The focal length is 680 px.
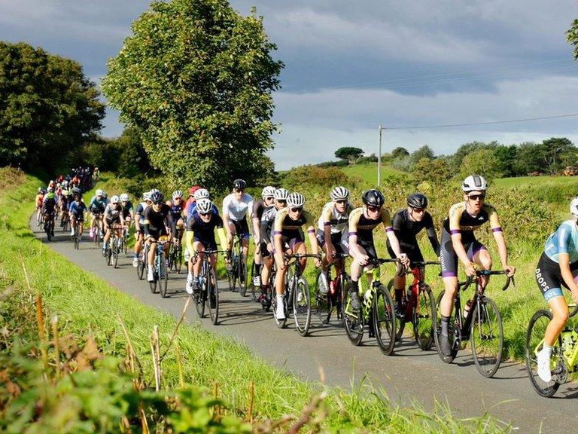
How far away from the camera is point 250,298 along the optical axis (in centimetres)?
1380

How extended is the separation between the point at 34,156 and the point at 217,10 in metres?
41.4

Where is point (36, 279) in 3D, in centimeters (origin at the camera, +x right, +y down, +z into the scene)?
(-461, 113, 1226)

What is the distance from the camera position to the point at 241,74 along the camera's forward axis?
97.1 feet

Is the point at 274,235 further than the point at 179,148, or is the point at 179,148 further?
the point at 179,148

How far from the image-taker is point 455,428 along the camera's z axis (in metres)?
4.71

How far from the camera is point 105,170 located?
75814mm

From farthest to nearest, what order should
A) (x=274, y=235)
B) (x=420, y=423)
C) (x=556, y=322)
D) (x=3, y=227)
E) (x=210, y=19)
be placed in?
(x=210, y=19), (x=3, y=227), (x=274, y=235), (x=556, y=322), (x=420, y=423)

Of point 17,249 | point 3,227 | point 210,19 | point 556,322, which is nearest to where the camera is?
point 556,322

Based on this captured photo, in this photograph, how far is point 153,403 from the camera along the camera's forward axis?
9.22 ft

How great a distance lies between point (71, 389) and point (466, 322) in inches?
271

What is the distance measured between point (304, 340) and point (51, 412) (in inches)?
319

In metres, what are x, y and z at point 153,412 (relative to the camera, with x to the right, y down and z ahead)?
(-0.76, 1.10, 3.78)

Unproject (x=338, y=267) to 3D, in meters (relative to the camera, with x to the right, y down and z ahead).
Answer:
(0.77, 0.80, 10.61)

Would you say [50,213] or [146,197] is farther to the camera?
[50,213]

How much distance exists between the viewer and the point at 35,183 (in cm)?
5830

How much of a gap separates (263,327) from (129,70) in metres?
22.2

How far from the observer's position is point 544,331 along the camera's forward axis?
8.62 m

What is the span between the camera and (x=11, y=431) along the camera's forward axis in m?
2.04

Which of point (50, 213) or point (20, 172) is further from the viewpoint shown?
point (20, 172)

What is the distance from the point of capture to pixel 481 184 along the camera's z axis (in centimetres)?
798

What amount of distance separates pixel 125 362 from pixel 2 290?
313 centimetres

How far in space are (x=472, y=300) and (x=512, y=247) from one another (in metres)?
6.52
